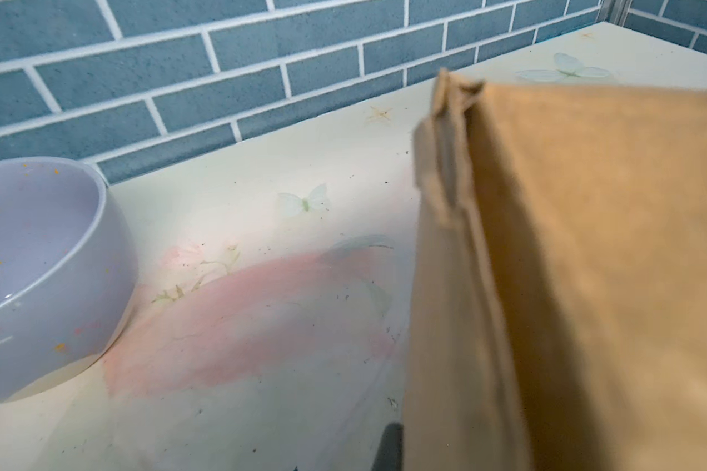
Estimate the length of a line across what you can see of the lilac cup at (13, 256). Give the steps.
Physical size ≈ 12.1 cm
Opposite edges: (13, 159), (13, 398)
Size in pixels = 398 - 159 = 239 px
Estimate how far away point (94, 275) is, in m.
0.176
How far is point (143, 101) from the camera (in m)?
0.336
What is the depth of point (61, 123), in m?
0.310
